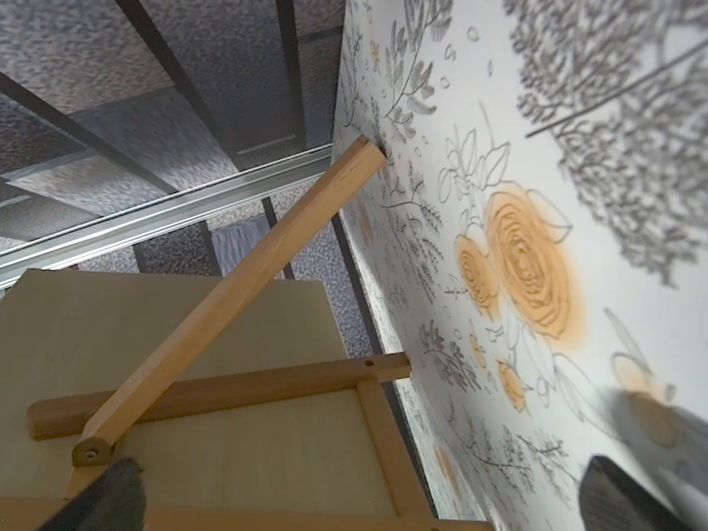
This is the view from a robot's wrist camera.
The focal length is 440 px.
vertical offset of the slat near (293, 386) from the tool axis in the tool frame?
Down by 15.3 cm

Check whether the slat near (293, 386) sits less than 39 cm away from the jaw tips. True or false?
True

